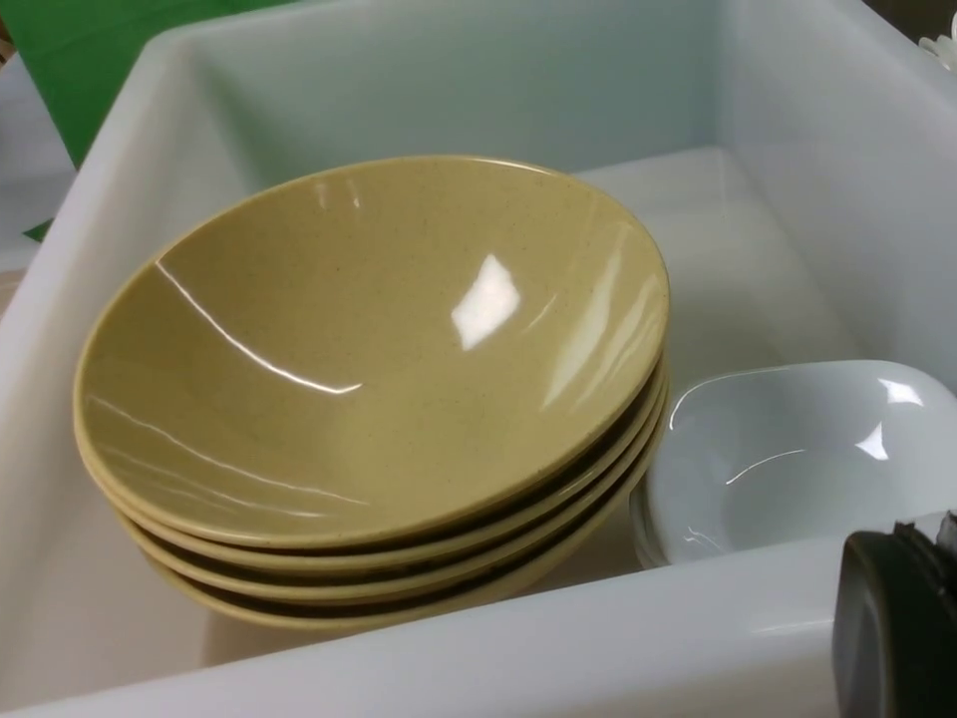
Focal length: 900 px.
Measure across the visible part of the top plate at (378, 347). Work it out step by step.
Real span ≈ 21.0 cm
Edges: (75, 392), (667, 313)
Apparent span = √((667 − 75)² + (392 − 313)²) = 597 px
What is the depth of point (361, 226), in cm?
42.8
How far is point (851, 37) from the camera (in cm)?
44.0
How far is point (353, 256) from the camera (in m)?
0.428
